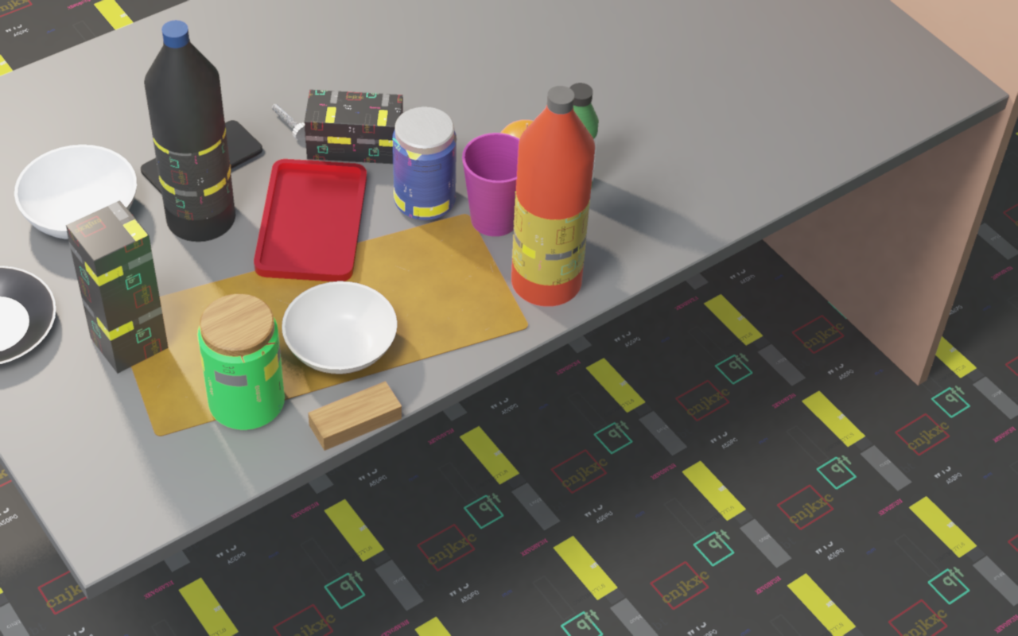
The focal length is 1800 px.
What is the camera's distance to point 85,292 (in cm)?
206.1

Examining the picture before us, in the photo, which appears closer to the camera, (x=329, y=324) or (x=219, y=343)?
(x=219, y=343)

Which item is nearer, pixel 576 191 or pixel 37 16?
pixel 576 191

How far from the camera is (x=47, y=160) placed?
7.486ft

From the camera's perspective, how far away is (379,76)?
97.05 inches

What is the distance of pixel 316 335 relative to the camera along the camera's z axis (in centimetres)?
215.7

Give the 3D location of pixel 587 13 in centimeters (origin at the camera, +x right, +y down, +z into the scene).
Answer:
(11.2, -43.6, 256.7)

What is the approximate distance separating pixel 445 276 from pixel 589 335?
817 millimetres

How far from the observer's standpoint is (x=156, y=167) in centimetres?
232.6

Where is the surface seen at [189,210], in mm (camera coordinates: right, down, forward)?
(-393, -133, 2212)

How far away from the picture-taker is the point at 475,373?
84.09 inches

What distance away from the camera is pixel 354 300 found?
2.17 meters

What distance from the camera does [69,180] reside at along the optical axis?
2.30 metres

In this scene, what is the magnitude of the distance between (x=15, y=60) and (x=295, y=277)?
1431 millimetres

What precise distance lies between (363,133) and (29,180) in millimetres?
426

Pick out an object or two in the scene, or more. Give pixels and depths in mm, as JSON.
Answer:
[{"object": "jar", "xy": [241, 362], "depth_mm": 1968}, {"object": "bowl", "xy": [339, 327], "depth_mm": 2166}]

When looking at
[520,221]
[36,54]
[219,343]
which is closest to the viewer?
[219,343]

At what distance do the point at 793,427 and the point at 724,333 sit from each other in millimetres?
217
